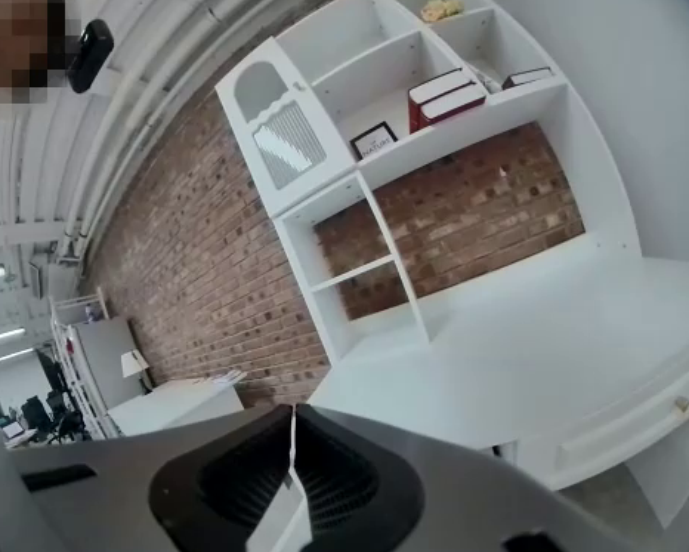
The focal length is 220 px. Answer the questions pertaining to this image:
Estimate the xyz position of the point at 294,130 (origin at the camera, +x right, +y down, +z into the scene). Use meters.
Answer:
(-0.134, -0.445, 0.612)

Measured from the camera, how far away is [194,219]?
3.814 ft

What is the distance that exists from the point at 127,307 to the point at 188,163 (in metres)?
1.606

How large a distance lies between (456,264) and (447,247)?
6.9 cm

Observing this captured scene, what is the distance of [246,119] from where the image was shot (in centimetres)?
64.8

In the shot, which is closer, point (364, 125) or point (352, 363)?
point (352, 363)

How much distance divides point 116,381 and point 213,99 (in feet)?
7.669

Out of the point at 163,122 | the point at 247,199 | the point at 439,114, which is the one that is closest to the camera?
the point at 439,114

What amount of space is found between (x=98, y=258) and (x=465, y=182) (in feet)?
11.507

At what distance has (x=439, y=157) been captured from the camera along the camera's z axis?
2.453ft

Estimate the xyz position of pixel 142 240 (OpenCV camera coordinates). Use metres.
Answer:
(-1.610, -0.336, 1.358)

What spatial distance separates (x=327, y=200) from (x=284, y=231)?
0.166 meters

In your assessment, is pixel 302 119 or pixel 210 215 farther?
pixel 210 215

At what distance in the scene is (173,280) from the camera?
50.33 inches

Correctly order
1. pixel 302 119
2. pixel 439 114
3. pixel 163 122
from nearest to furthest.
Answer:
pixel 439 114
pixel 302 119
pixel 163 122

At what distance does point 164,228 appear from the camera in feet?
4.120

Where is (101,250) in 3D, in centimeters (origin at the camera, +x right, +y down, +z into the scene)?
(-276.7, -38.2, 166.2)

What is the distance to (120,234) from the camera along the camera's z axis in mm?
1477

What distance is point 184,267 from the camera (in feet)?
4.040

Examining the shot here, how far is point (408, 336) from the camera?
2.253ft

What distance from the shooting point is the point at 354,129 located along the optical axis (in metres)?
0.808

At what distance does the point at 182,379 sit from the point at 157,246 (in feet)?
3.608

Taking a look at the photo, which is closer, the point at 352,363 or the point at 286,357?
the point at 352,363
